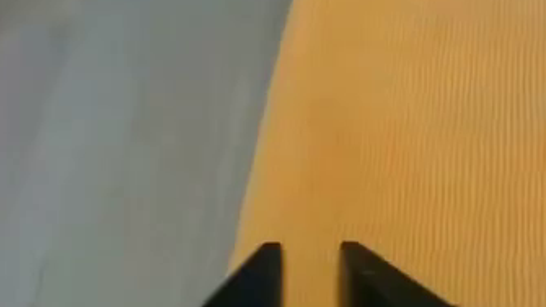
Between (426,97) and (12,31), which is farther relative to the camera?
(12,31)

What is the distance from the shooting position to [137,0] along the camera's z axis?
0.883ft

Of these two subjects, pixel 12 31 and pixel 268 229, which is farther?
pixel 12 31

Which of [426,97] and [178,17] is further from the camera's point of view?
[178,17]

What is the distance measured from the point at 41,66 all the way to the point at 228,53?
0.323ft

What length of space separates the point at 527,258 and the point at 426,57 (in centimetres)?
8.7

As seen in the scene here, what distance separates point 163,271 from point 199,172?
0.042m

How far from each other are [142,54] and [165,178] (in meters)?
0.070

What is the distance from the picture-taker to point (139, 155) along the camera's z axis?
0.720 feet

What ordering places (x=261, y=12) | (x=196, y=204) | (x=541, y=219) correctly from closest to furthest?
(x=541, y=219)
(x=196, y=204)
(x=261, y=12)

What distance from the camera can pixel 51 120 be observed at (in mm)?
241

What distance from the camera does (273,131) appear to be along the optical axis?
0.209 metres

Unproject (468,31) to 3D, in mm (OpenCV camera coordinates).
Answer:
(77, -48, 214)

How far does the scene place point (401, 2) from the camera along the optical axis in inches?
8.97

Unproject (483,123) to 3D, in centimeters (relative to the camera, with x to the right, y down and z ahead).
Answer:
(7.5, -1.1, 19.1)

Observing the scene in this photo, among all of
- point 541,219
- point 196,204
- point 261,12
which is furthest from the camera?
point 261,12

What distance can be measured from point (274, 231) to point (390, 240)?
40 mm

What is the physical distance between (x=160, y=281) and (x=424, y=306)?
13.1 centimetres

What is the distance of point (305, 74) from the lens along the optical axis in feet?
0.720

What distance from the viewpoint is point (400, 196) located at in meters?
0.185

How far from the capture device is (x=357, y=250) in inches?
3.97

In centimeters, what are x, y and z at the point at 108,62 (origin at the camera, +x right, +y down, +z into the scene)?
(-7.8, -4.3, 25.1)

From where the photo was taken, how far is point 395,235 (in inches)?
7.02
